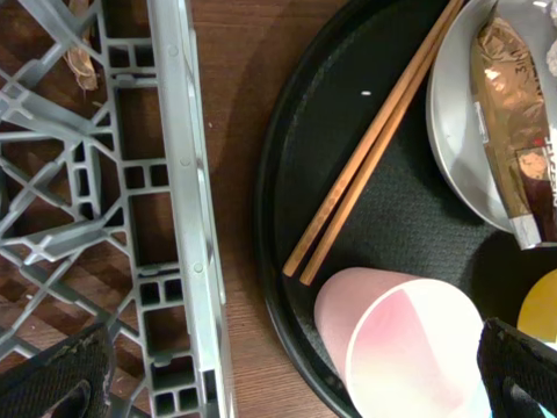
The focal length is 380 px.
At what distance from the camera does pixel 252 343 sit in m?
0.252

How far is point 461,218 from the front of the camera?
0.275 metres

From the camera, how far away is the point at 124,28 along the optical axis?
227mm

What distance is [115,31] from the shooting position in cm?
22.6

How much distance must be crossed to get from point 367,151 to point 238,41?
0.111m

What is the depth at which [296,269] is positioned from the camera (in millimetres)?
251

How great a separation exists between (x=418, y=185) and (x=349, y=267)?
7.8 centimetres

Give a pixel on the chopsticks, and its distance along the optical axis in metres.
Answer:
[374, 139], 0.254 metres

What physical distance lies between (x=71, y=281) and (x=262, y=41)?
7.51 inches

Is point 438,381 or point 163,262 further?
point 163,262

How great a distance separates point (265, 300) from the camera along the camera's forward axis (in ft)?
0.789

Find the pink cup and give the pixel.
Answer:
(403, 348)

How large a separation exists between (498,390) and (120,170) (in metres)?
0.206

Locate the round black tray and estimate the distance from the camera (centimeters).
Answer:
(304,116), 24.9 centimeters

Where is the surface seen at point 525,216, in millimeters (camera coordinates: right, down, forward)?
(168, 5, 246)

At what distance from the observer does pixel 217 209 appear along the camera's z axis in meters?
0.244

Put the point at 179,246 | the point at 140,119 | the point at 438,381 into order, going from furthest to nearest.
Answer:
the point at 140,119, the point at 438,381, the point at 179,246

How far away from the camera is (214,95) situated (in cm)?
24.3

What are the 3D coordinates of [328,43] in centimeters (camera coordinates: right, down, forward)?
(3.3, -10.7, 24.2)
